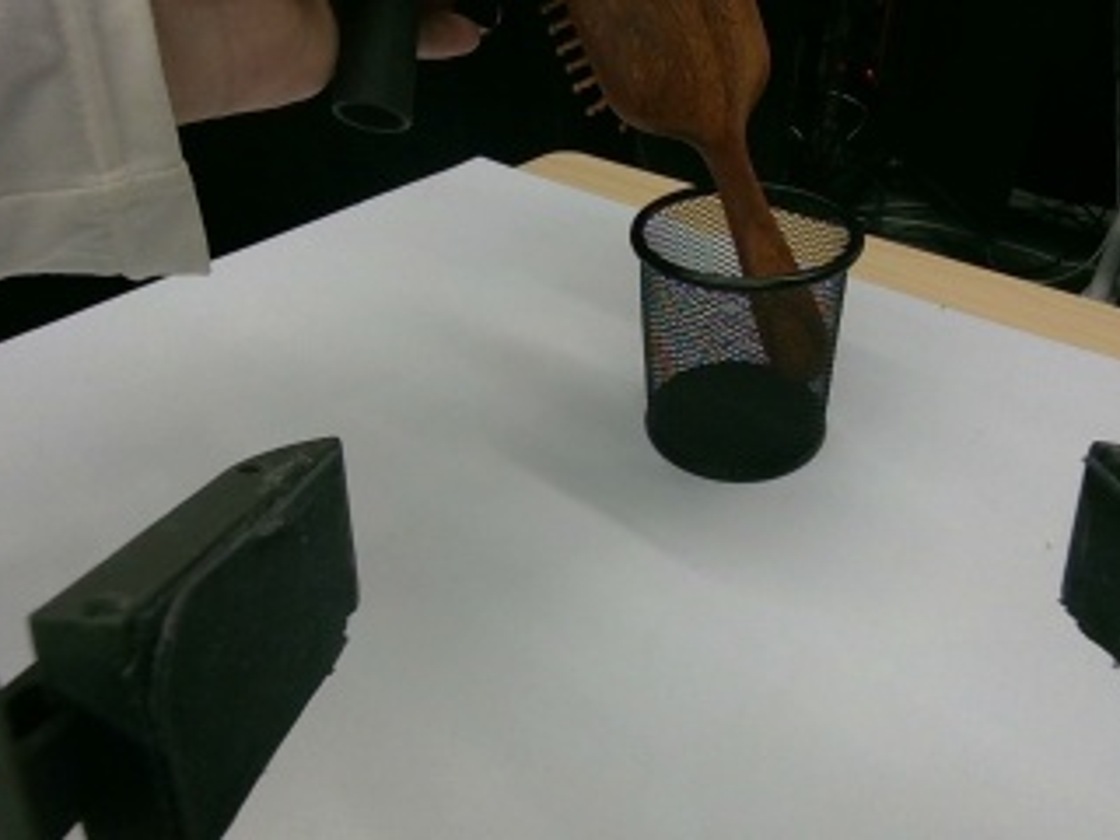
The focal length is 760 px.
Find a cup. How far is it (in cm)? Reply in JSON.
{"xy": [736, 393], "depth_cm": 29.8}
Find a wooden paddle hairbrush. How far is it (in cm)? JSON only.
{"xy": [673, 54], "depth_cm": 26.7}
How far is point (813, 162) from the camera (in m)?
1.893
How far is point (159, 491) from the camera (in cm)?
33.0
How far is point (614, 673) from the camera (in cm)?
25.5
